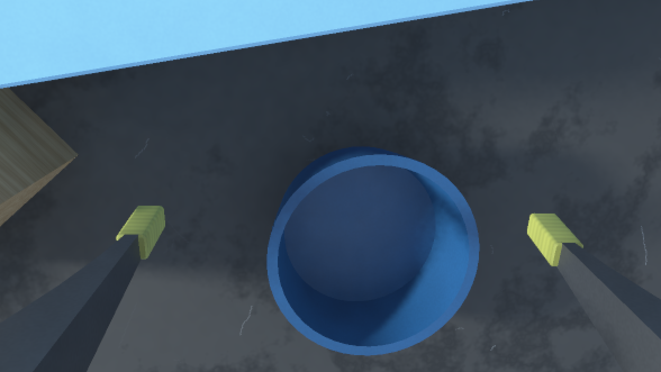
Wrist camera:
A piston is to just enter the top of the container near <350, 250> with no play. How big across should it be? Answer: Approx. 68 mm
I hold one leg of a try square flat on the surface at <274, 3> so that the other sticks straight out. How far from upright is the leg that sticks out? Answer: Approx. 0 degrees
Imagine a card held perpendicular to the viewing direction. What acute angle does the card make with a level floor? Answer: Approx. 17 degrees
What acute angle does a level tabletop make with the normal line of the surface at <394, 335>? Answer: Approx. 6 degrees
